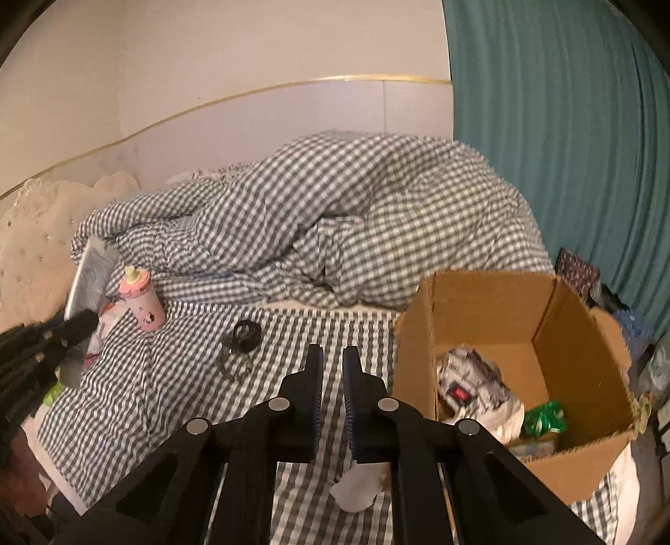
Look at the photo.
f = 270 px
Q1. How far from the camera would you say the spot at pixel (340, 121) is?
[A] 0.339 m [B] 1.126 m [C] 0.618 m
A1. B

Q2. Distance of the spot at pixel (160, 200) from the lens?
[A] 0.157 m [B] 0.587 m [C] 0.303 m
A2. B

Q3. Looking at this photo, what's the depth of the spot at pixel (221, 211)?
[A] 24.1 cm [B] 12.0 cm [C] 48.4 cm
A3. C

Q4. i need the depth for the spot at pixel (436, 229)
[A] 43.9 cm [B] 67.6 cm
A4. A

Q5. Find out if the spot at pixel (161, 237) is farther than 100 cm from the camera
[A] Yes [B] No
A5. B

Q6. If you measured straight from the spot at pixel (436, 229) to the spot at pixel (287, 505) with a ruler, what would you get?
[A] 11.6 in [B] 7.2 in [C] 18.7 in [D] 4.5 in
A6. C

